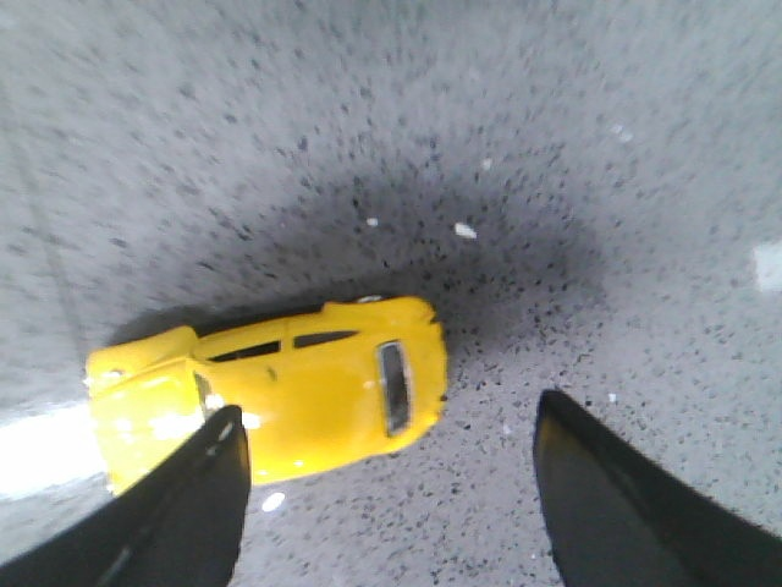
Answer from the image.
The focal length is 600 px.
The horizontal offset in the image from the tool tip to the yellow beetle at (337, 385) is 1.6 cm to the left.
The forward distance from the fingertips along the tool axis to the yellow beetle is 4.1 cm.
